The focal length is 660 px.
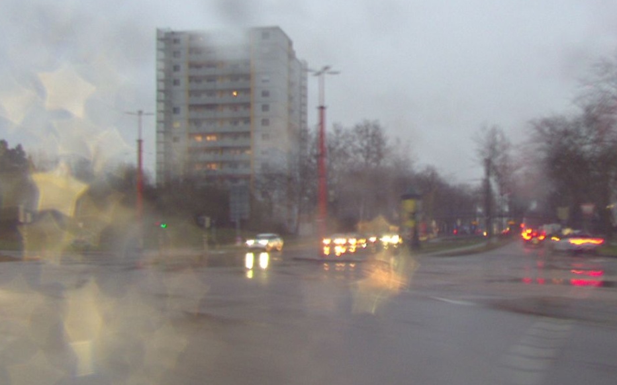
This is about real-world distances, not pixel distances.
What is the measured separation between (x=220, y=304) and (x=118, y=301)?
2.60 m

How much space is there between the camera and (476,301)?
42.6 feet

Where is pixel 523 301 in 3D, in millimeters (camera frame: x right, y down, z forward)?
(4197, 2053, 12453)

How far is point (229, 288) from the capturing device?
58.4ft

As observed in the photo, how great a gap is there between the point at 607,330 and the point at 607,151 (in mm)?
47907

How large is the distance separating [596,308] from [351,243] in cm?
5821

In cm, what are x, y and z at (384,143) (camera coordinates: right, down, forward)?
(851, -531, 7300)

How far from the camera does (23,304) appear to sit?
47.4 ft

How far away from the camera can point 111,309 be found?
1313 centimetres

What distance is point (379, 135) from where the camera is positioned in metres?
72.8

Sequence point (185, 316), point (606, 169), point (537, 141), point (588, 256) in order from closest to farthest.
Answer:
1. point (185, 316)
2. point (588, 256)
3. point (606, 169)
4. point (537, 141)

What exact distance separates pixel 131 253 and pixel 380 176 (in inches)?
1094

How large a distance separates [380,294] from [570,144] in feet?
143

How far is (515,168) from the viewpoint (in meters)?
75.3

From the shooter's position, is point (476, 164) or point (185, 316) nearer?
point (185, 316)

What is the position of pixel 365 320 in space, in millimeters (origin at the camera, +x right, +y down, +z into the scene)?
(938, 2025, 10640)

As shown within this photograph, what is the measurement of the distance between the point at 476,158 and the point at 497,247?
32.5 feet

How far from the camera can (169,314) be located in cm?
1221

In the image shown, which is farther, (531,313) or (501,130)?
(501,130)

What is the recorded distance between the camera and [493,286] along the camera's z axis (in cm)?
1734

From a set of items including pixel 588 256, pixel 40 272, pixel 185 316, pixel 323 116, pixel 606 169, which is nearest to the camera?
pixel 185 316

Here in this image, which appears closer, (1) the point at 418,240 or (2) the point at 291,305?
(2) the point at 291,305

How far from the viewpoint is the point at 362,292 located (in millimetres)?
15834
